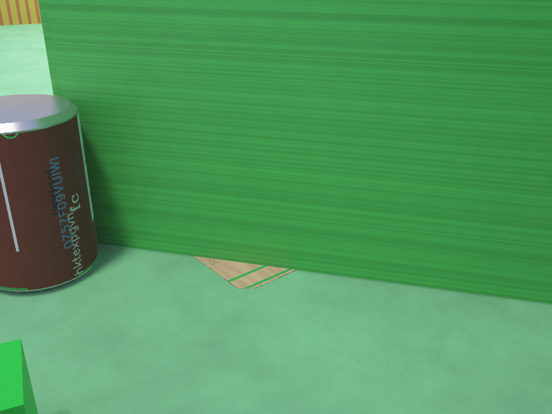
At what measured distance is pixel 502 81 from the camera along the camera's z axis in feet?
0.99

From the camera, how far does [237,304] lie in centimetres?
34.7

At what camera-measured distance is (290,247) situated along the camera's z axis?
377 millimetres

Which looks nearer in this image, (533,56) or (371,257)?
(533,56)

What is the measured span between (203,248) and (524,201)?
0.21 m

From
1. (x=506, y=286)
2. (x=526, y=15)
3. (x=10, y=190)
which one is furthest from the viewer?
(x=506, y=286)

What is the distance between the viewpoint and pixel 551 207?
1.063 feet

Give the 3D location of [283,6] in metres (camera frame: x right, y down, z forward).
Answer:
(0.004, -0.111, 0.314)

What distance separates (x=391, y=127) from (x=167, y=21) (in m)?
0.14

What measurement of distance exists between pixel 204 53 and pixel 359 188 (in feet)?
0.40

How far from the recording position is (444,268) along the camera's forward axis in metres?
0.36

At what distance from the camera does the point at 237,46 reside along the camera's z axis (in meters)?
0.33

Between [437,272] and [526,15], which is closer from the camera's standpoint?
[526,15]

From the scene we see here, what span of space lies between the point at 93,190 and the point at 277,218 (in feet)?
0.43

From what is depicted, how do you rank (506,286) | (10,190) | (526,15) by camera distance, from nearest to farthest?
1. (526,15)
2. (10,190)
3. (506,286)

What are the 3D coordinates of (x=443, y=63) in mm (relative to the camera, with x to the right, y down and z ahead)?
(90, -77, 306)

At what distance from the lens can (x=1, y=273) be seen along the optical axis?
13.67 inches

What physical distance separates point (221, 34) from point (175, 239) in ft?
0.48

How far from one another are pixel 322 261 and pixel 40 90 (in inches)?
24.59

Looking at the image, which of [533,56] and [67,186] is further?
[67,186]

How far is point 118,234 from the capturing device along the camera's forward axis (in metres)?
0.41

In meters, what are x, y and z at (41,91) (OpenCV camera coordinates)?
(-0.340, -0.167, 0.823)

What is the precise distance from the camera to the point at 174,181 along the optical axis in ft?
1.24
